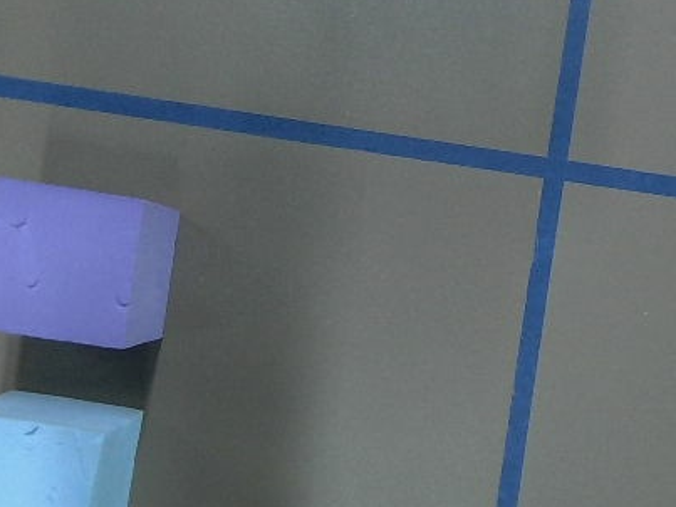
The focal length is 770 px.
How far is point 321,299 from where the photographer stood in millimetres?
371

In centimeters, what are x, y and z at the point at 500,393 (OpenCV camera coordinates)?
(7.8, 6.7, 36.6)

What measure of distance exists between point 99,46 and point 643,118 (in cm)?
26.2

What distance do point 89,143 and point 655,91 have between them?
27.2 centimetres

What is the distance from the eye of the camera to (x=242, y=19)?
37.5cm

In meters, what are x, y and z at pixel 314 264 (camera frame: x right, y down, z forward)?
(-0.011, 0.005, 0.371)

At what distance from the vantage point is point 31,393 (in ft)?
1.221

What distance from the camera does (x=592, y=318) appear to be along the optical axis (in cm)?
36.6

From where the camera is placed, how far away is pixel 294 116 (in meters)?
0.373

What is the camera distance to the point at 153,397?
373 mm

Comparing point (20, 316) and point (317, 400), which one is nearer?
point (20, 316)

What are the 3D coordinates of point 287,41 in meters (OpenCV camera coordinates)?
(-0.024, -0.101, 0.374)

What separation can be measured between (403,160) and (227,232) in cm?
9.1

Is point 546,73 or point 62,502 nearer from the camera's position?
point 62,502

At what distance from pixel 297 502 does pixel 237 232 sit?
0.433 ft

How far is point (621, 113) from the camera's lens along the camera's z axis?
36.7 cm

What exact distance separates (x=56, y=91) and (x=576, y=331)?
273 millimetres

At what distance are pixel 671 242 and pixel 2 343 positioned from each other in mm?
323

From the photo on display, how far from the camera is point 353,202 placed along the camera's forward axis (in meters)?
0.371

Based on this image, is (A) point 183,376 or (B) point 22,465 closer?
(B) point 22,465

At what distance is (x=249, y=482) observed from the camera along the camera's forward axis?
37.0 centimetres
